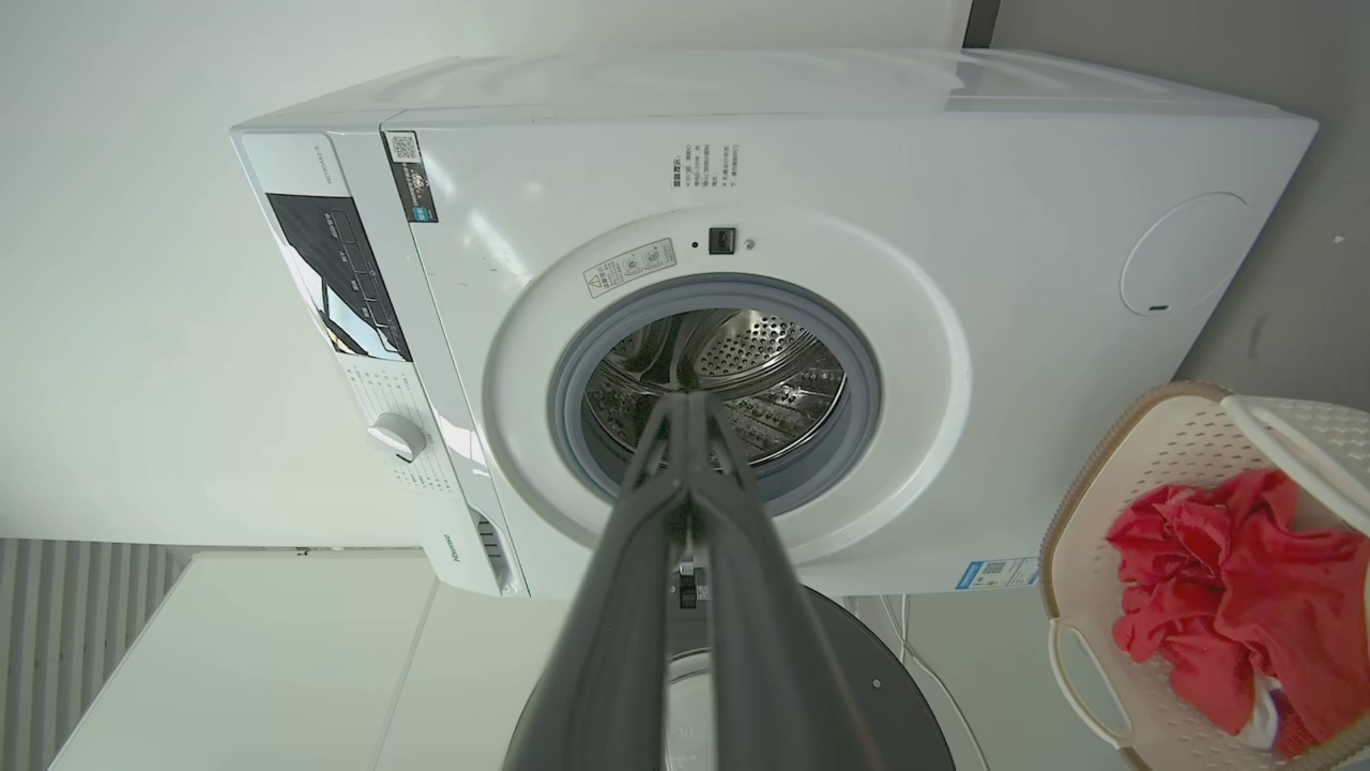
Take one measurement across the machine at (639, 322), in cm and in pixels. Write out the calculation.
Real size ≈ 80.9 cm
Edges: (318, 324), (1204, 321)
Size in pixels = √((1204 - 318)² + (324 - 321)²) = 886 px
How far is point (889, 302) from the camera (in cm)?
46.7
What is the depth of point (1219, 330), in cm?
48.3
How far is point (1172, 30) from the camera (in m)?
0.520
